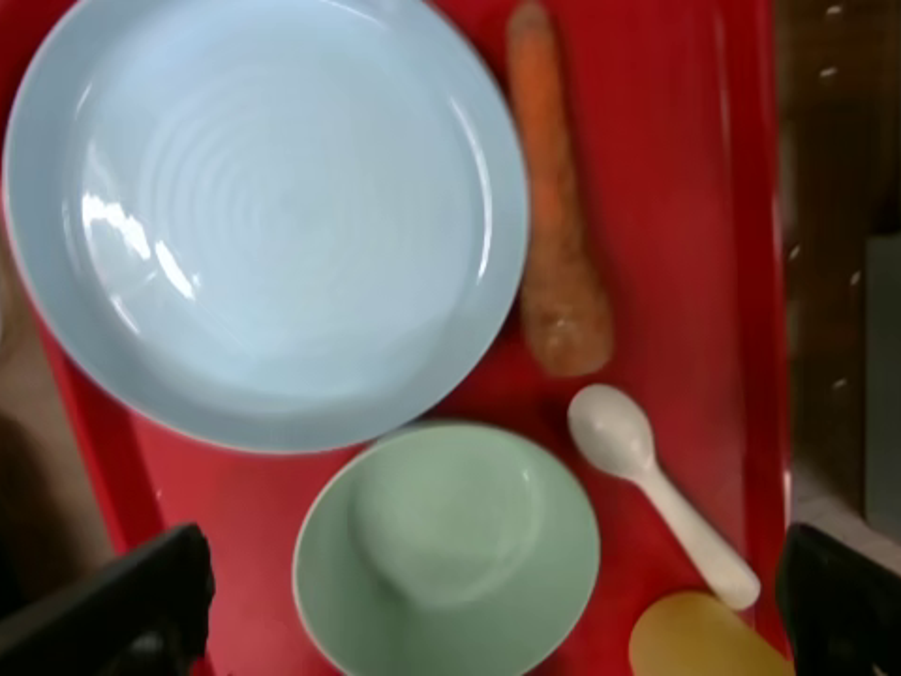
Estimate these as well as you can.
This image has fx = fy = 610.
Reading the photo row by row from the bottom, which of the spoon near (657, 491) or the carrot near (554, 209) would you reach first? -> the spoon
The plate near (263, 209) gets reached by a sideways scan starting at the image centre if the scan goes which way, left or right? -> left
